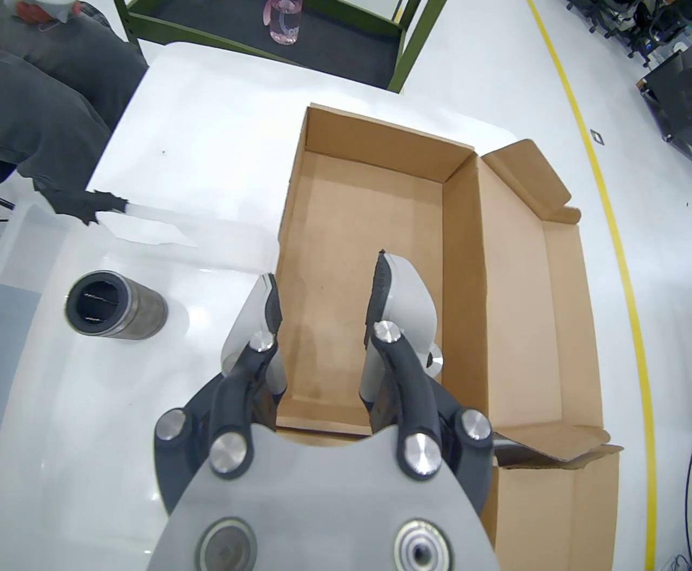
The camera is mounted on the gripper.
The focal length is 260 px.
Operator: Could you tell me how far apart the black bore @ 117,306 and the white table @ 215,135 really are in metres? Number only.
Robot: 0.247
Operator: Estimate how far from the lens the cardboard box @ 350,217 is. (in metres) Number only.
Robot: 0.330
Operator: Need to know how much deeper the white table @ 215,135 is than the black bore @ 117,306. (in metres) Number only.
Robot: 0.136
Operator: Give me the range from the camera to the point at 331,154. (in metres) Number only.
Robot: 0.348
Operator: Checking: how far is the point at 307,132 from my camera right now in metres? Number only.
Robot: 0.317
